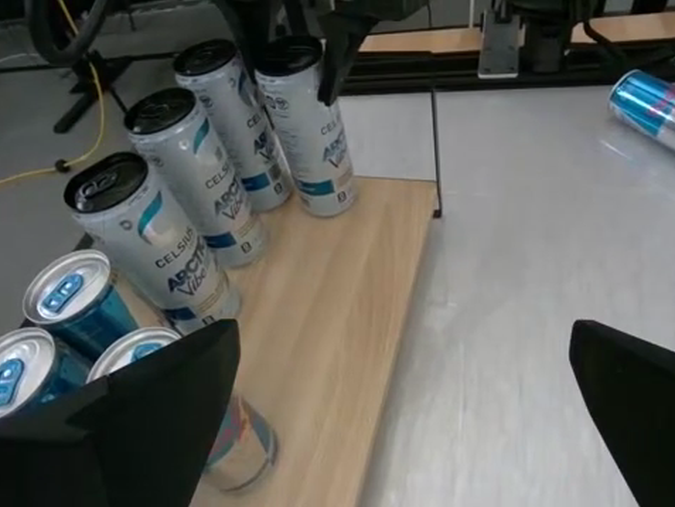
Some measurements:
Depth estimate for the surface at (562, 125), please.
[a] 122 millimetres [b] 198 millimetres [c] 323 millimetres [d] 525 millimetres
d
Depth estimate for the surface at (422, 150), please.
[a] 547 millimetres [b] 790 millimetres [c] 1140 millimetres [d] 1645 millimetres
a
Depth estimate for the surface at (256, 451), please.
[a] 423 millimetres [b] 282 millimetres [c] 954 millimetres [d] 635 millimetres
b
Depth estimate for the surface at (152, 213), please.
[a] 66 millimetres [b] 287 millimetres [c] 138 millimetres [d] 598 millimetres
b
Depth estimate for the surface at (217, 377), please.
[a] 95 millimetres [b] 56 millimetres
a
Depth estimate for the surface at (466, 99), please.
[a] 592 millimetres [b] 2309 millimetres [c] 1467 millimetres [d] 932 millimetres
a
